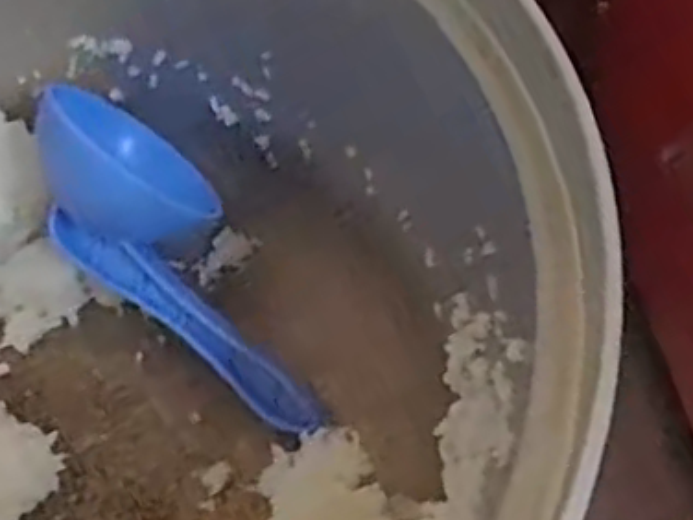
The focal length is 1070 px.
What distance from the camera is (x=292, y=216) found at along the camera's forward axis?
550mm

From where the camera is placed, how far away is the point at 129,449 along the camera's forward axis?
49.6 centimetres

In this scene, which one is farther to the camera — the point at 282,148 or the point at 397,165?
the point at 282,148

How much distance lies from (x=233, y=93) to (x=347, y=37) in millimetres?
90

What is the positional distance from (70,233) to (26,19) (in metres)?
0.108

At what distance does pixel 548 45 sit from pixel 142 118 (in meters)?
0.278

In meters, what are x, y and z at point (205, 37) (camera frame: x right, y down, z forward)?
(-0.066, -0.103, 0.500)

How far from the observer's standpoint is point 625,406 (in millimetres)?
705

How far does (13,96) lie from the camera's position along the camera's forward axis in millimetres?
556

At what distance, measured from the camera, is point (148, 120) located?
55.6 cm

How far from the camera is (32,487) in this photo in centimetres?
47.7

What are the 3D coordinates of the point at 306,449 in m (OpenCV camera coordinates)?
(-0.017, 0.082, 0.460)

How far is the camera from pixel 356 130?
473 millimetres

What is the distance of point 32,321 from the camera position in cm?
52.7

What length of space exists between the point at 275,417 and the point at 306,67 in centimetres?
15.7

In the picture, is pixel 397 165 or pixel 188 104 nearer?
pixel 397 165

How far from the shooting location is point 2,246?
539mm

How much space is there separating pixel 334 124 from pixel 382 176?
0.112ft

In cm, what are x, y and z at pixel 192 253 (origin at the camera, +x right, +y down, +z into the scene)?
(-7.9, -0.3, 54.9)

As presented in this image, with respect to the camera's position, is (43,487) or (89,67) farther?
(89,67)

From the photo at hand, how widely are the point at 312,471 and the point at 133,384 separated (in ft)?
0.387
